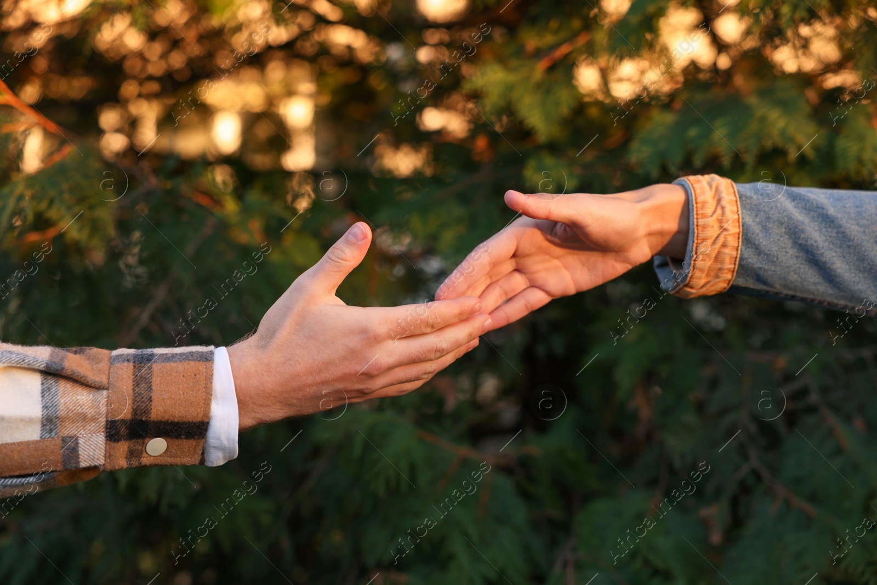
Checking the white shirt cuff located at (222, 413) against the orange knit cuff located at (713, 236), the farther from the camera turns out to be the orange knit cuff.
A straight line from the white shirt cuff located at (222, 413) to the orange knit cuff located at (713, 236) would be 15.7 in long.
